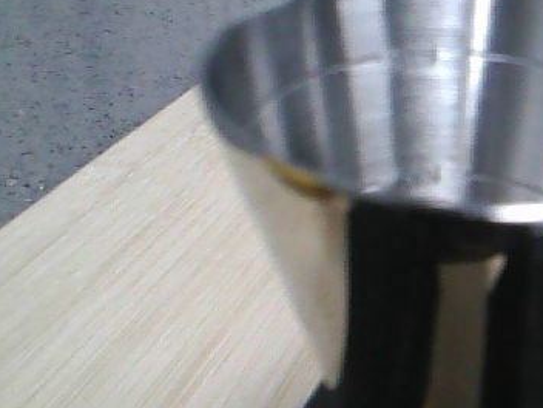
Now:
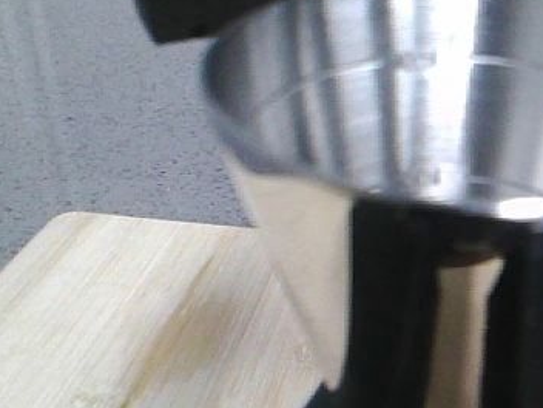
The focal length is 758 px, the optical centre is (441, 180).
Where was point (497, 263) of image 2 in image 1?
moved
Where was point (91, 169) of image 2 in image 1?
hidden
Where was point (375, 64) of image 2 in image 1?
moved
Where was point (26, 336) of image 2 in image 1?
hidden
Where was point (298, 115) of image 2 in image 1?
moved
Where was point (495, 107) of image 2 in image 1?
moved
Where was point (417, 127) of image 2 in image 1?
moved
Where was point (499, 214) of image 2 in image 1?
moved
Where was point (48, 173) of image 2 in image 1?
out of view
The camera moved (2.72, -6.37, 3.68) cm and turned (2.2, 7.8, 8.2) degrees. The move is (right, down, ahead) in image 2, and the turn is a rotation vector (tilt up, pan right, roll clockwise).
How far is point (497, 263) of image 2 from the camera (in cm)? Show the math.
In image 1: it moved, so can't triangulate
Estimated depth ≈ 5.2 cm
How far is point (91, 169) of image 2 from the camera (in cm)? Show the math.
In image 1: hidden, so can't triangulate
Estimated depth ≈ 38.9 cm
